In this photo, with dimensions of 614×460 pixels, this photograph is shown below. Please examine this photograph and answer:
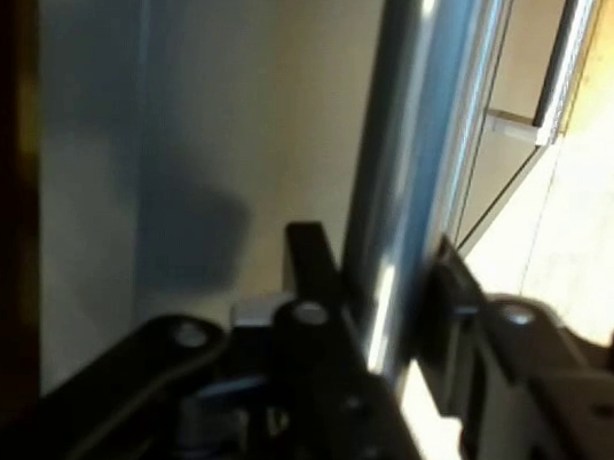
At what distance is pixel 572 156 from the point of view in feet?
2.698

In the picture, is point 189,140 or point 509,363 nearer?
point 509,363

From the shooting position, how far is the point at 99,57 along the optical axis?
12.6 cm

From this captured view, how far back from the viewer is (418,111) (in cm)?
13.4

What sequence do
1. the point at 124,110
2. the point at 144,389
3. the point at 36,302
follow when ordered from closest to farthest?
the point at 144,389, the point at 124,110, the point at 36,302

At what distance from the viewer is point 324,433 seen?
94 millimetres

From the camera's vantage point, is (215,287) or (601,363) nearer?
(601,363)

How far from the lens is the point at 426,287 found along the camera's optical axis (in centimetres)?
15.2

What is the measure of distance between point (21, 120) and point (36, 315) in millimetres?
42

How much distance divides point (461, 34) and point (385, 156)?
0.074 feet

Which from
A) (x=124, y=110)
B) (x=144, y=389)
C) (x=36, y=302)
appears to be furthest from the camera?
(x=36, y=302)

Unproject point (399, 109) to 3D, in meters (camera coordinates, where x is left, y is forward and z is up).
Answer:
(-0.014, 0.135, 0.019)

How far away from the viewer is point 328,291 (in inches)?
5.47

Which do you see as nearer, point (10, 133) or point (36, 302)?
point (10, 133)

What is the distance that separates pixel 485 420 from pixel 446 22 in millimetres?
60

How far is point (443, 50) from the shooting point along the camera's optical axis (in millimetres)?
130

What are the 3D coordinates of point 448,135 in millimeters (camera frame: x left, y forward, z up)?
(-22, 137, 15)

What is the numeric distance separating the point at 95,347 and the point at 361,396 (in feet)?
0.217

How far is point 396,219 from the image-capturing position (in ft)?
0.468

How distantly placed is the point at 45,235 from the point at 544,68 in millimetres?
455

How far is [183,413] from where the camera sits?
0.115 metres

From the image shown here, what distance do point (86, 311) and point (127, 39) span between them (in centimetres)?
5.2

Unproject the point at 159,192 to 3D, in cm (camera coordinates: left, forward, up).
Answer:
(2.5, 14.1, 0.6)
